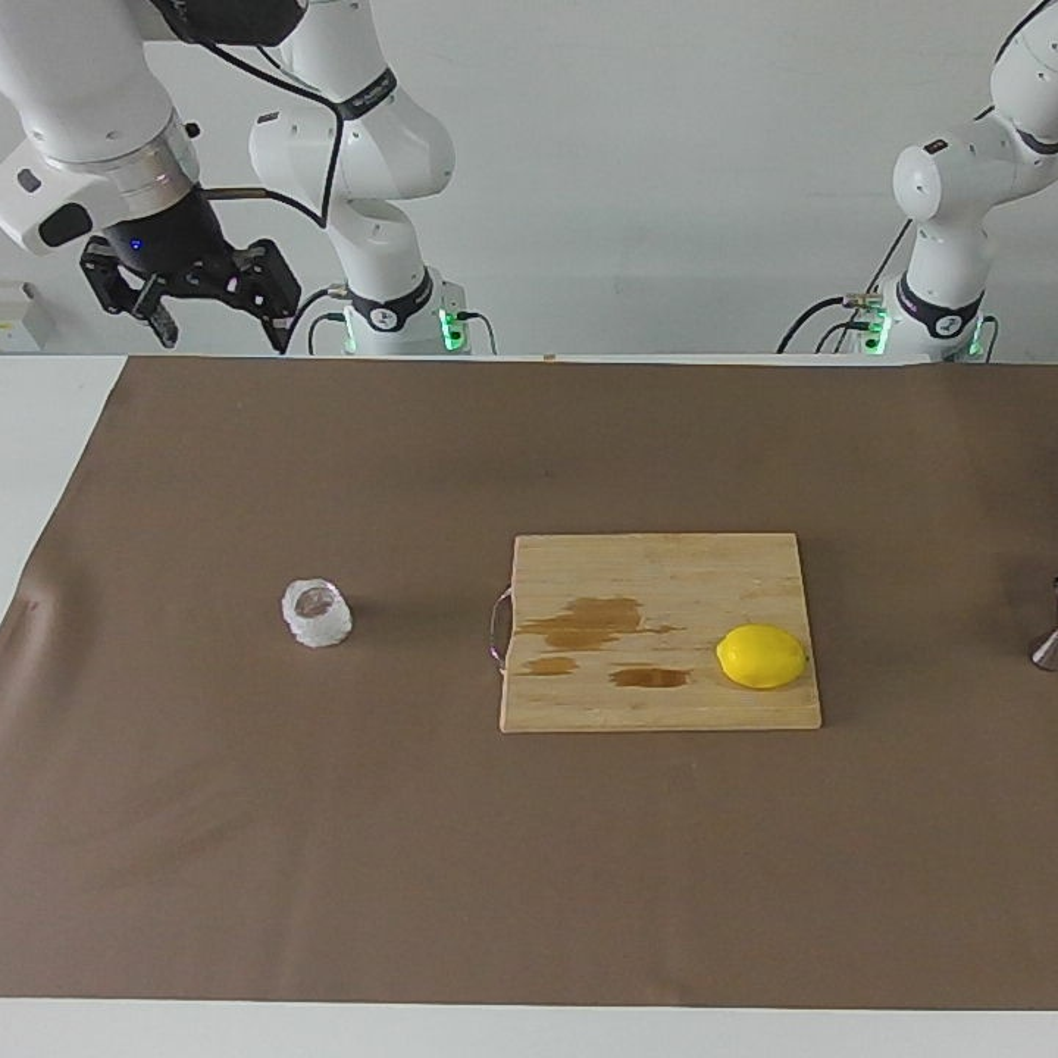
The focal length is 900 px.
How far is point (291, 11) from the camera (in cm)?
57.8
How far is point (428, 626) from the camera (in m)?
1.000
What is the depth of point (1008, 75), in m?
1.005
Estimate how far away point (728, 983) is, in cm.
79.2
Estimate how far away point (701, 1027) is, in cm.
77.3
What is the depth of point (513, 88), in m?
1.573
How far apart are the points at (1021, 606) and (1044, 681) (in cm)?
9.3
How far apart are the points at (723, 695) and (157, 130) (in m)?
0.684
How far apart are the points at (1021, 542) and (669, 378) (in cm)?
50.1
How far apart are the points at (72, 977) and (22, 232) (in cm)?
63.3
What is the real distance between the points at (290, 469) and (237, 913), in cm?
53.1
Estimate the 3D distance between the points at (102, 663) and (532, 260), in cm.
118.5
